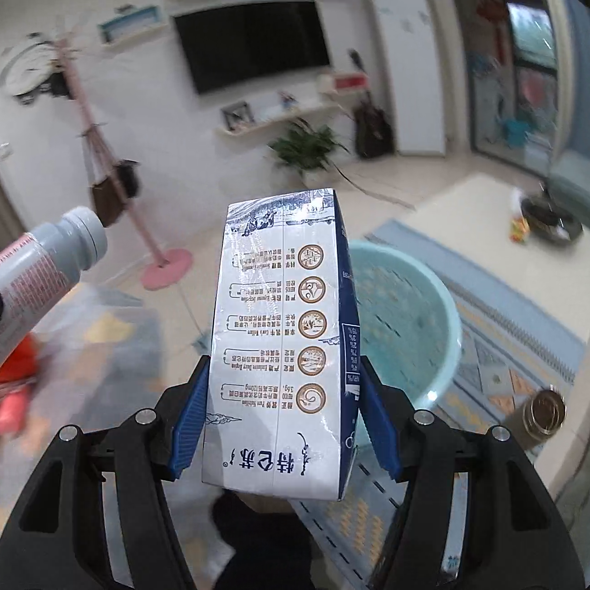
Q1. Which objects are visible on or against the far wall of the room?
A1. Television, shelves, potted plant, dark guitar-shaped case

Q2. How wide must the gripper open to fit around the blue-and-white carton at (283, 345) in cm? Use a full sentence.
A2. To fit around the blue-and-white carton at (283, 345), the fingers should spread 5.2 centimetres.

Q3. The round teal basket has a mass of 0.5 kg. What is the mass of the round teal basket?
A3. The mass of the round teal basket is 0.5 kg.

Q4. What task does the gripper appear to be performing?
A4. The gripper appears to be holding and moving a blue-and-white carton.

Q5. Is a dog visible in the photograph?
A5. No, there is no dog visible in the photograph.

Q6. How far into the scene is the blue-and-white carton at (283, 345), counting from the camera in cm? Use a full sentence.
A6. Measured from the camera, the blue-and-white carton at (283, 345) is 9.0 centimetres away.

